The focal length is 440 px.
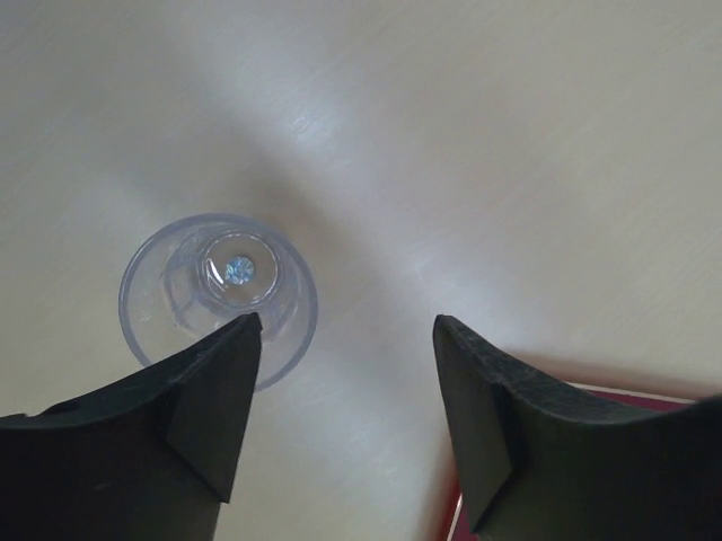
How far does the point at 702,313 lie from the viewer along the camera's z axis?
266mm

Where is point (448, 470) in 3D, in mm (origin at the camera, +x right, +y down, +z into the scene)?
(50, 114, 258)

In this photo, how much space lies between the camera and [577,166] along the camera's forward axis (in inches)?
9.12

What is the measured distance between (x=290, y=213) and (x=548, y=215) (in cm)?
13.6

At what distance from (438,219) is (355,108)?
0.07m

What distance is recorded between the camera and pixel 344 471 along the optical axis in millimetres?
246

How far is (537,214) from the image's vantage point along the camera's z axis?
0.23 meters

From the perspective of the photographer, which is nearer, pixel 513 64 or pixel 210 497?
pixel 210 497

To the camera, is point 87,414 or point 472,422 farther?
point 472,422

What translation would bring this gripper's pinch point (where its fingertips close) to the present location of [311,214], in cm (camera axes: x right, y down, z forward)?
(-1.9, -4.6, 6.4)

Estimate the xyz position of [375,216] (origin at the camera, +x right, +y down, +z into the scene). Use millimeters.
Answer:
(5, -30, 219)

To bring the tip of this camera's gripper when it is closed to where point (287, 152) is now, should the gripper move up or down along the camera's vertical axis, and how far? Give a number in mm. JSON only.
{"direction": "up", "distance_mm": 74}

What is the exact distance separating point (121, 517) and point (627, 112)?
270 millimetres

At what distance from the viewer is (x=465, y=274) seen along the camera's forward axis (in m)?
0.23

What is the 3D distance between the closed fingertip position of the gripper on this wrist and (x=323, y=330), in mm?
79

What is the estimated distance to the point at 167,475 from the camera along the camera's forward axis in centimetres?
8.1

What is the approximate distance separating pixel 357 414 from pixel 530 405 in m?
0.18

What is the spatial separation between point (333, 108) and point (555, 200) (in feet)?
0.41

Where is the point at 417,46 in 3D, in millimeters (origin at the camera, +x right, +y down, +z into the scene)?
(25, -108, 206)

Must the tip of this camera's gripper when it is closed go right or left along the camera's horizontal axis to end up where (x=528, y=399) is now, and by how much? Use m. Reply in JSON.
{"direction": "right", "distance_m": 0.035}

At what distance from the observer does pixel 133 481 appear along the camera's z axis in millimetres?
70

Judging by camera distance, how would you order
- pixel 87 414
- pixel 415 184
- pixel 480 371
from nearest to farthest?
1. pixel 87 414
2. pixel 480 371
3. pixel 415 184

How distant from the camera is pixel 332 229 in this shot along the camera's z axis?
216mm

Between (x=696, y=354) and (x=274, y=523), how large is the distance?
0.897 feet

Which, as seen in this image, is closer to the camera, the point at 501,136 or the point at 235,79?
the point at 235,79

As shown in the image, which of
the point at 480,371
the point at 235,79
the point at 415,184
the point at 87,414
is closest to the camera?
the point at 87,414

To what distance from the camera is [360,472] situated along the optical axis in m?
0.25
